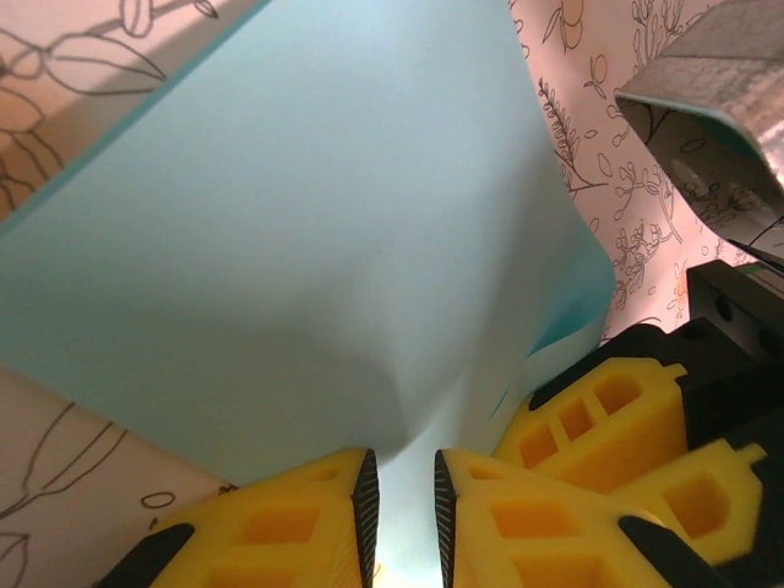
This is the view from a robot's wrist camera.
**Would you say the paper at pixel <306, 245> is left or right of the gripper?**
Left

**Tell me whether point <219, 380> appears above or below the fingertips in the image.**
Above

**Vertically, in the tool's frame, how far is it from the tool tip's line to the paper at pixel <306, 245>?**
Up: 0.046 meters

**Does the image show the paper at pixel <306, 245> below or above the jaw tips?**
Above

